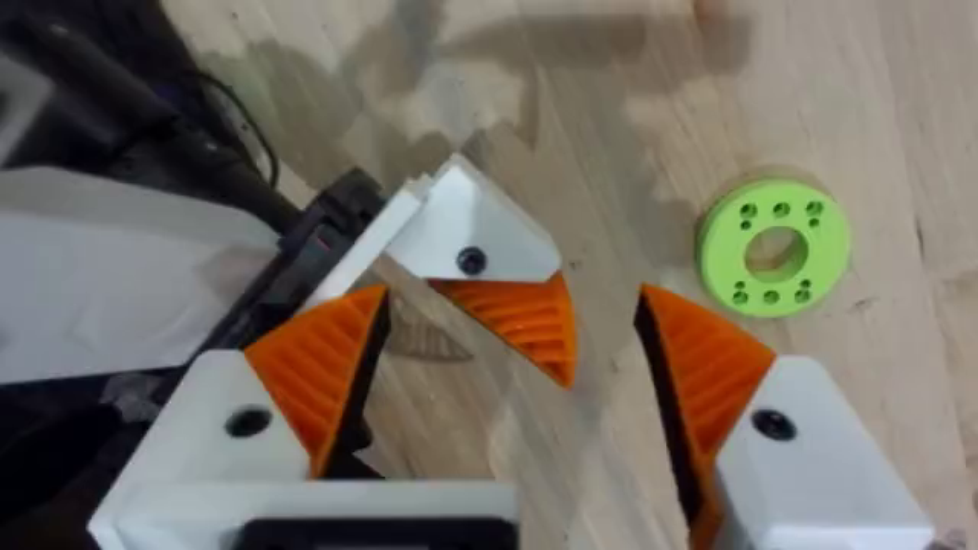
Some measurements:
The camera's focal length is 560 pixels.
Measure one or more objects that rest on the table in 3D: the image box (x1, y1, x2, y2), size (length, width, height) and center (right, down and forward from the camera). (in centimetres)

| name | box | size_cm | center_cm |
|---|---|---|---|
| green plastic ring | [698, 179, 850, 318] | [8.7, 8.6, 2.1] | [17.7, -1.9, 35.2] |

